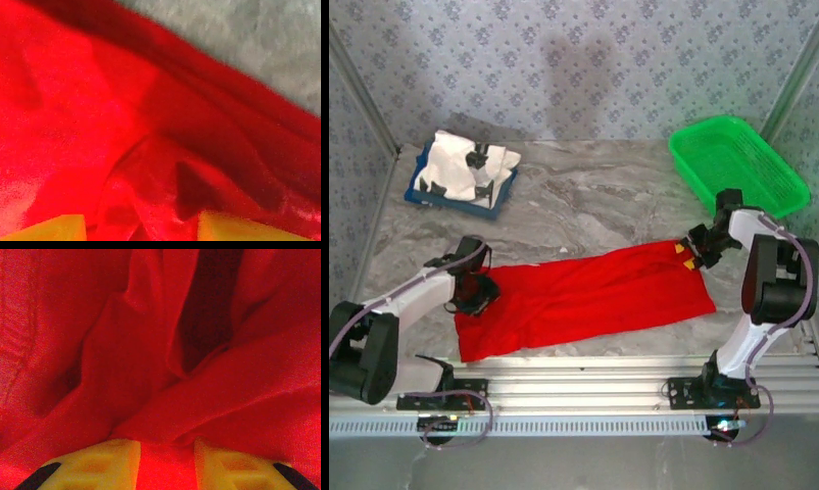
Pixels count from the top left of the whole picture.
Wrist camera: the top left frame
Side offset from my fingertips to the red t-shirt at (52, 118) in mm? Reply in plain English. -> About 23 millimeters left.
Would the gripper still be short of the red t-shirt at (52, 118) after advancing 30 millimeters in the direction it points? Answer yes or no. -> No.
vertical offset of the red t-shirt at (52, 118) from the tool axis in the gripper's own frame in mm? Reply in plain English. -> You need 24 millimeters up.
